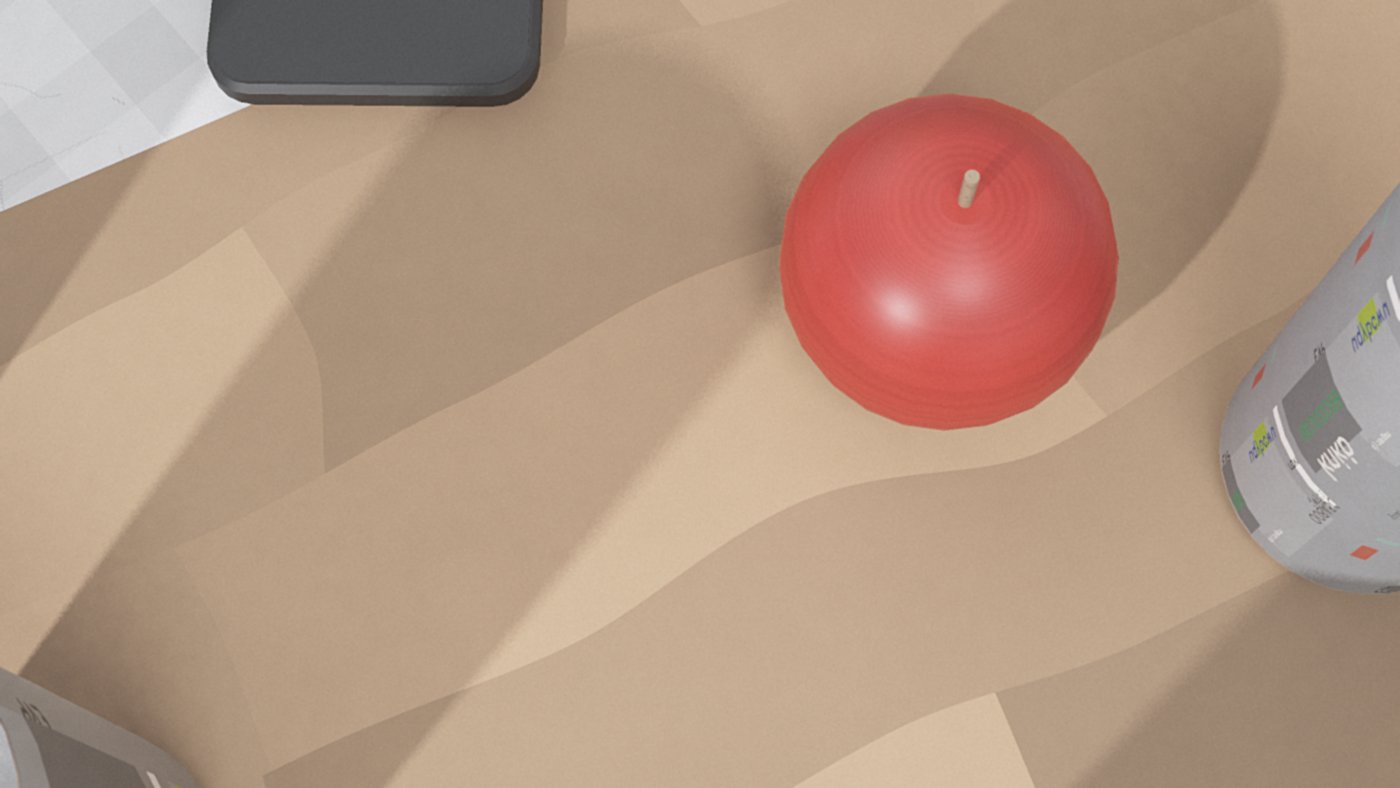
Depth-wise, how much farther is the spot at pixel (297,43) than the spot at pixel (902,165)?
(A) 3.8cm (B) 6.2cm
B
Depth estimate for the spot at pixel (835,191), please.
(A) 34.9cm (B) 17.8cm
A
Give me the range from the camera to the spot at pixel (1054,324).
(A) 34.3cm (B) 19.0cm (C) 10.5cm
A
